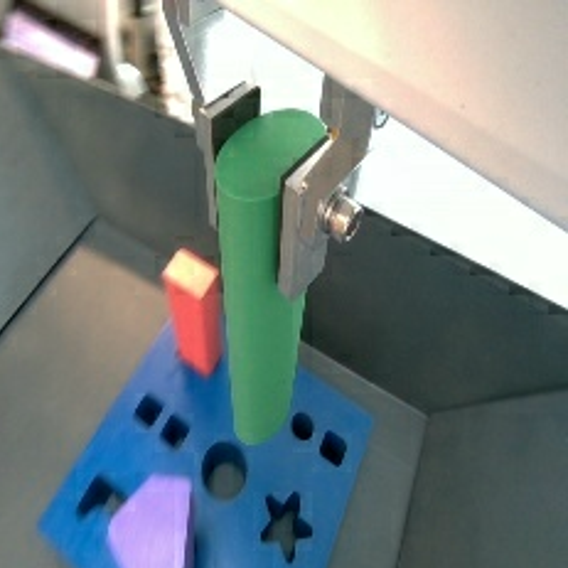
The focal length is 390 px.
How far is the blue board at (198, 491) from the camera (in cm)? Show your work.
Real size ≈ 23.8 cm
Edge pixels: (83, 454), (336, 536)
Size in pixels = √((336 − 83)² + (536 − 454)²) = 266 px
Depth = focal length × real size / size in pixels = 390 × 23.8 / 266 = 34.9 cm
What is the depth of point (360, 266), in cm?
39.7
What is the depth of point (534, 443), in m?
0.338
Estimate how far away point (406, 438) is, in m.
0.425
